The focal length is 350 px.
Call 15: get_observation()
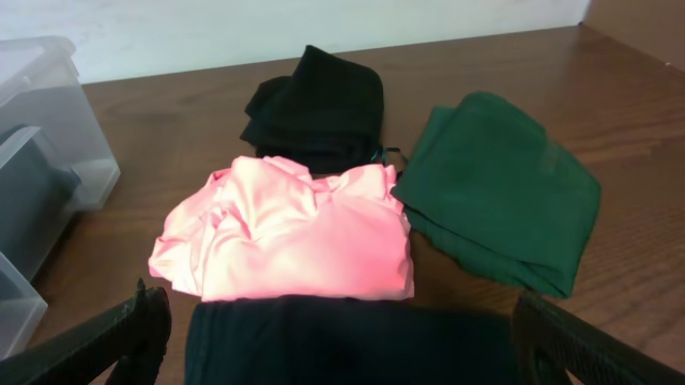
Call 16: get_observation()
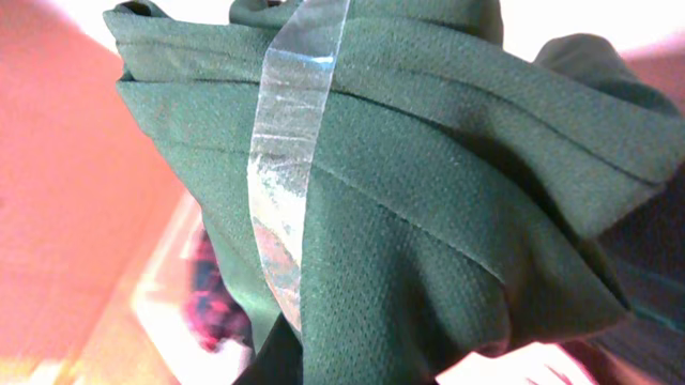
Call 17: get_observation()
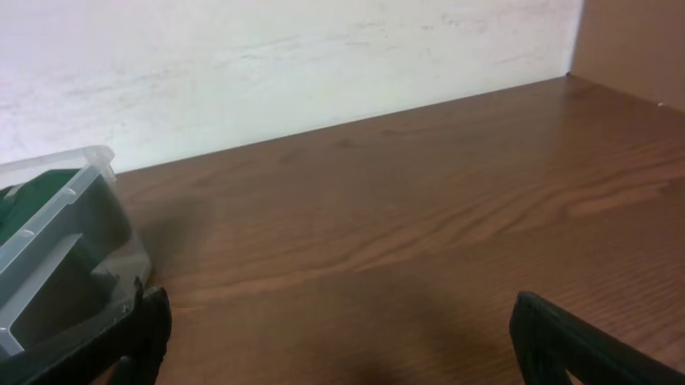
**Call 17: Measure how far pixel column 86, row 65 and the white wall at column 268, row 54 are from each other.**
Around 266 millimeters

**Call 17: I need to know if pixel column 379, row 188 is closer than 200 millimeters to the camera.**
No

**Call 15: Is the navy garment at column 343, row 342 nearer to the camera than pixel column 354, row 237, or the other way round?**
The navy garment at column 343, row 342

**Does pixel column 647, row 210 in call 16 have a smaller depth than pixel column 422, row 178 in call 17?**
Yes

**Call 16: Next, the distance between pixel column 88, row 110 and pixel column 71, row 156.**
Around 122 millimeters

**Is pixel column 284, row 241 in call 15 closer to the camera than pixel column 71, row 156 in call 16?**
Yes

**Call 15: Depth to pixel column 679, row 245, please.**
Around 267 millimeters

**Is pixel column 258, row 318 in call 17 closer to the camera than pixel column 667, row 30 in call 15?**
Yes

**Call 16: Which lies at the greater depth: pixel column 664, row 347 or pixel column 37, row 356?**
Pixel column 37, row 356

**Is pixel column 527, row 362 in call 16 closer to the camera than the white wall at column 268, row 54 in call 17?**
Yes

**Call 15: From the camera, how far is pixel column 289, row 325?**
Around 205 millimeters

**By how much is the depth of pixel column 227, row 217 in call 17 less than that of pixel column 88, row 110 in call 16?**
428 millimeters

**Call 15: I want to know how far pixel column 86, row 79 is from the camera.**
Around 553 millimeters

